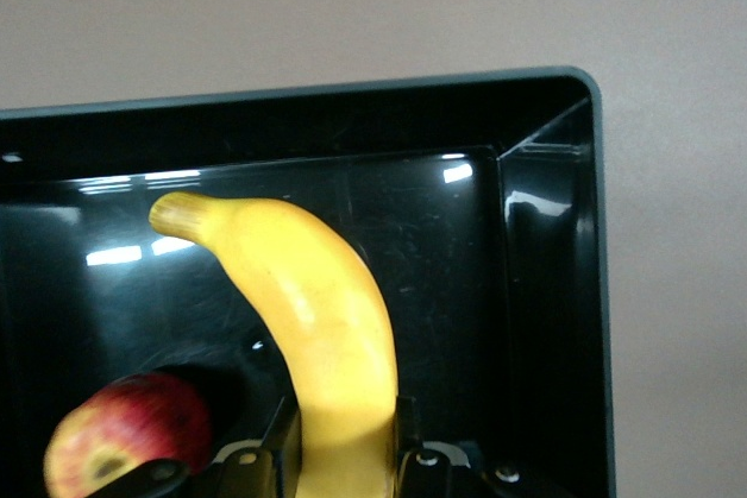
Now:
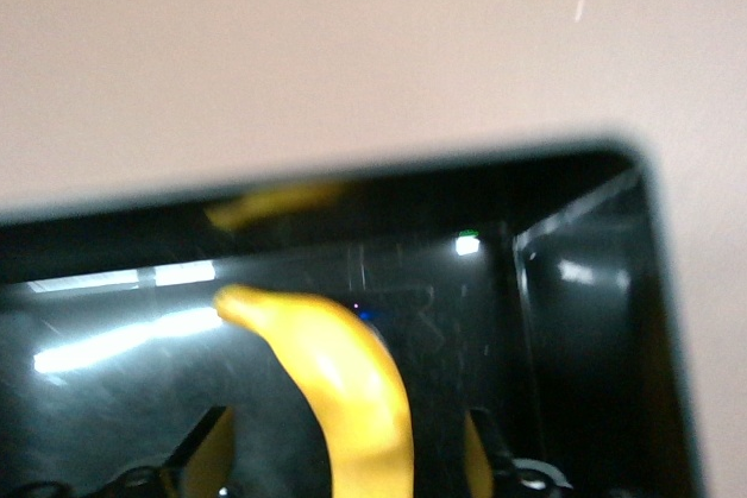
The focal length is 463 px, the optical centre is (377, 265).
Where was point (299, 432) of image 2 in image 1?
hidden
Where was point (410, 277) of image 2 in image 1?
[410, 187]
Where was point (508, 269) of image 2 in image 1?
[491, 183]
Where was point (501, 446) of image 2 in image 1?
on the gripper
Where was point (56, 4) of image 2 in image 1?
out of view
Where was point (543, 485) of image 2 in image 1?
on the gripper
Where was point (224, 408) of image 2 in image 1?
on the gripper
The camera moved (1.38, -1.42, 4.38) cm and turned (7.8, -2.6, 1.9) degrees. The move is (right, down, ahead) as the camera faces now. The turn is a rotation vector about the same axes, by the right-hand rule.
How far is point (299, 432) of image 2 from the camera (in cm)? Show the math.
In image 1: hidden, so can't triangulate
Depth: about 20.8 cm
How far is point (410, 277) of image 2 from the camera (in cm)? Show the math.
In image 1: (410, 187)
Lens distortion: small
Without the rotation = (410, 187) rotated by (-7.8, 2.6, -1.9) degrees = (429, 249)
Shift in y = 249 - 277 = -28 px
Pixels from centre = 249 - 265 = -16 px
Depth = (focal length * move down - pixels from centre * move ahead) / shift = (463 * (-1.42) - (-16) * 4.38) / (-28) = (-657.46 - (-70.08)) / (-28) = -587.38 / (-28) = 21.0 cm
